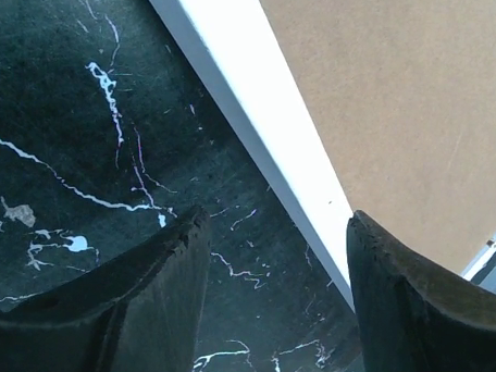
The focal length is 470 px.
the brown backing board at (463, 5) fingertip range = 109 millimetres
